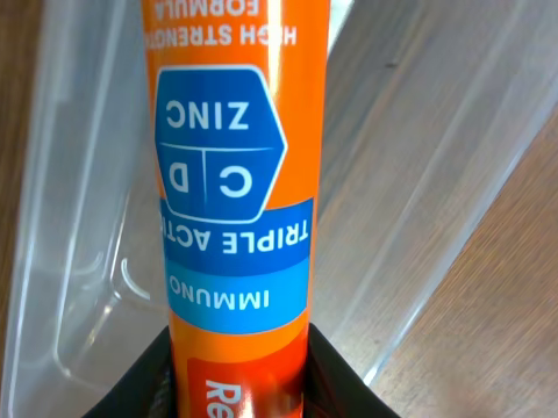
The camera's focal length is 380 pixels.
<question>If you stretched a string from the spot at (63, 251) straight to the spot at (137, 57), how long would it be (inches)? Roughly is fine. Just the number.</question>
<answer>5</answer>
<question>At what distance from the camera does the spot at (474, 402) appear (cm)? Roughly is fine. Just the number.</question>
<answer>29</answer>
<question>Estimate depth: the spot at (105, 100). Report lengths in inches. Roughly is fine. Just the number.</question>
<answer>8</answer>
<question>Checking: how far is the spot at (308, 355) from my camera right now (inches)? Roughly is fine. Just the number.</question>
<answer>3</answer>
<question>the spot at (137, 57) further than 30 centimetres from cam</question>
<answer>No</answer>
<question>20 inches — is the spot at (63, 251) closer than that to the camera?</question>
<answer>Yes</answer>
